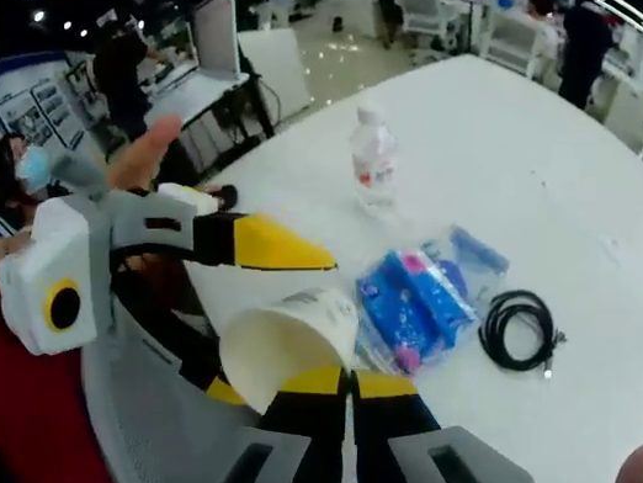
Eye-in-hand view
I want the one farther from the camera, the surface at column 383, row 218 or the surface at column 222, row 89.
the surface at column 222, row 89
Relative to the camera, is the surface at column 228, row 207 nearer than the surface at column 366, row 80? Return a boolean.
true
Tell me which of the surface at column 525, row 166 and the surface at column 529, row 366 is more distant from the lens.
the surface at column 525, row 166
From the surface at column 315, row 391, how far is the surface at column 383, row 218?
32.8 cm
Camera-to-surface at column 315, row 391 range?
8.8 cm
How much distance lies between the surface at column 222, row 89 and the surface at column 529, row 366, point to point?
75.8 cm
